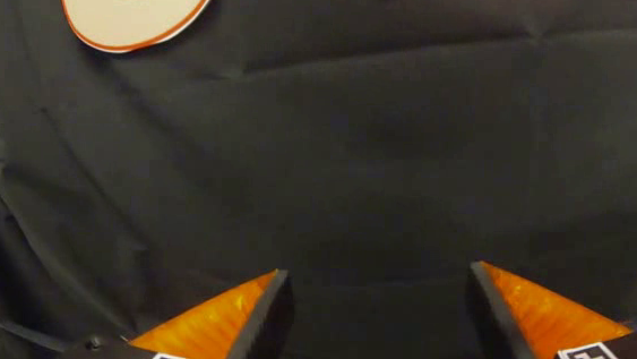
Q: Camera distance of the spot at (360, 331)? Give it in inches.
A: 21.6
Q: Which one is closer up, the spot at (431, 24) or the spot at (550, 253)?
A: spot at (431, 24)
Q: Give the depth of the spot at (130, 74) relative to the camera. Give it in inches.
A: 15.1
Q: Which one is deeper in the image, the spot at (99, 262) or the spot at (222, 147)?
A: spot at (99, 262)
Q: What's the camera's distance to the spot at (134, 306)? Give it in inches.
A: 25.2
